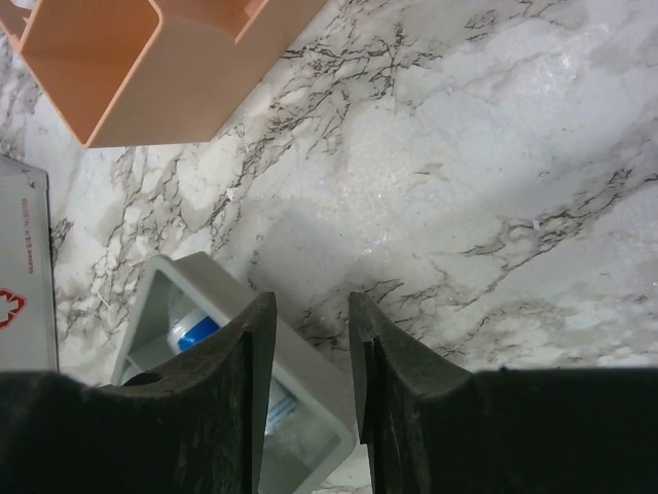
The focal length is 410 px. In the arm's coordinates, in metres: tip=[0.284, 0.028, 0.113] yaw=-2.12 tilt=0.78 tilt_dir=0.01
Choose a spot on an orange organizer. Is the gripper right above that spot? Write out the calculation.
Orange organizer: at (136, 72)
Where the gripper would land: (396, 243)
Error right in the picture ≈ -0.090 m
Error up in the picture ≈ 0.087 m
Picture right, in the arm's axes = (cos(yaw), sin(yaw)) = (cos(-2.12), sin(-2.12)) = (-0.522, -0.853)
Picture up, in the arm's axes = (-sin(yaw), cos(yaw)) = (0.853, -0.522)
Move = error right × picture right + error up × picture up = -0.090 × (-0.522, -0.853) + 0.087 × (0.853, -0.522) = (0.121, 0.031) m
Goal = tip + move = (0.284, 0.028) + (0.121, 0.031) = (0.405, 0.059) m
Distance to move = √(0.121² + 0.031²) = 0.125 m
Lined up (within 0.02 m)? 0.125 ≥ 0.02, so no
